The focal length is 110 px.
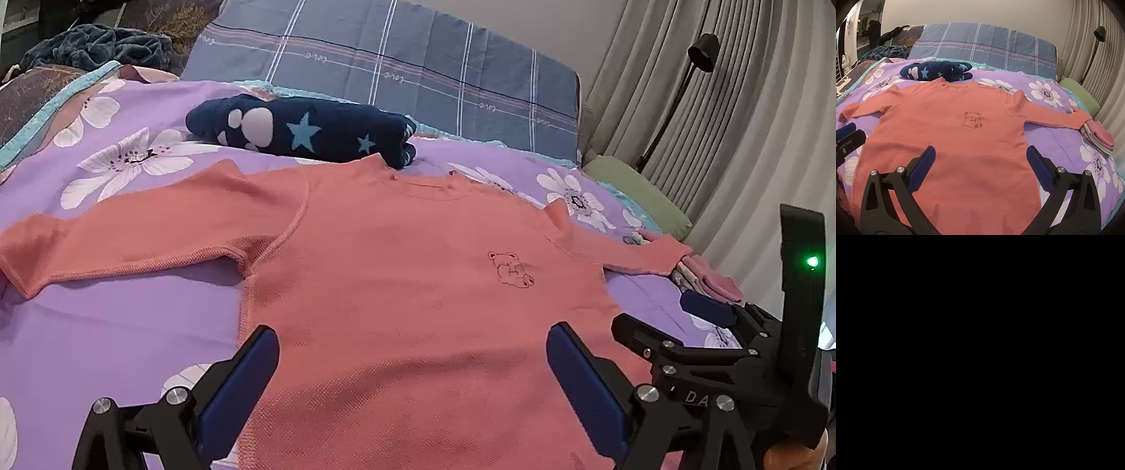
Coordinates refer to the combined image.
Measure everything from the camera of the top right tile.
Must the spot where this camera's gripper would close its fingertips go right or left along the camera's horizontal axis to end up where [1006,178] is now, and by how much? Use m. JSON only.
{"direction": "right", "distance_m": 0.045}

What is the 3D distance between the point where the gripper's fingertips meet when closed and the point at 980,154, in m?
0.087

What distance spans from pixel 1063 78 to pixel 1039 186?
1.389 m

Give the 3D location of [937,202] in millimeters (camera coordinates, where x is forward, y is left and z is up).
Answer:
(124, 67, -139)

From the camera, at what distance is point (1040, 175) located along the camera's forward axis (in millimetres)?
74

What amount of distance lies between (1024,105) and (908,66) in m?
0.586

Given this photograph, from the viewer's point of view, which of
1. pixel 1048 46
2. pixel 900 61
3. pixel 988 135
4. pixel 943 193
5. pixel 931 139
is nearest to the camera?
pixel 943 193

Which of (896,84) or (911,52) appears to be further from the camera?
(911,52)

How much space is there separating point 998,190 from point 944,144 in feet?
0.443

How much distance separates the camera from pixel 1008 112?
0.303m

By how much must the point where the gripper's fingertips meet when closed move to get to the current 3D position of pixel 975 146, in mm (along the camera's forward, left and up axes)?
(90, 11, -28)

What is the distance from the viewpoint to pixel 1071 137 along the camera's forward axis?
0.841 feet

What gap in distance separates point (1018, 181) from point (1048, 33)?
160.4 cm

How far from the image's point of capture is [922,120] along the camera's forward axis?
25.0cm

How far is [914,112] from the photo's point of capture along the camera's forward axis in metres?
0.262

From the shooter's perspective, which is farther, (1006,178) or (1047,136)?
(1047,136)

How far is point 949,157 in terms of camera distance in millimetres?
191

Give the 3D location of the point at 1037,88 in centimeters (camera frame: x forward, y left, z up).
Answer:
(60.0, -34.2, 16.0)

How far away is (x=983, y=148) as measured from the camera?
218 millimetres

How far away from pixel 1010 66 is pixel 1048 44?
1.971 feet

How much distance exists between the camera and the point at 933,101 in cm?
30.4

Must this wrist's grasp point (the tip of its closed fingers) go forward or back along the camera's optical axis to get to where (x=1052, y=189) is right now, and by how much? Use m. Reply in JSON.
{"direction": "back", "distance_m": 0.077}

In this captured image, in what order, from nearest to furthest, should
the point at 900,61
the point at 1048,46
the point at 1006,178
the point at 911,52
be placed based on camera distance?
the point at 1006,178
the point at 900,61
the point at 911,52
the point at 1048,46

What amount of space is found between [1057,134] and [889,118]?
0.471 m

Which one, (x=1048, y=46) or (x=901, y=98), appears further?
(x=1048, y=46)

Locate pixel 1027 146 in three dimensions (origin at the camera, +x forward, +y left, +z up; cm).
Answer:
(22.3, -10.5, -7.0)

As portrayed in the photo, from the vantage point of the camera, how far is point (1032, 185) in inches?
6.09
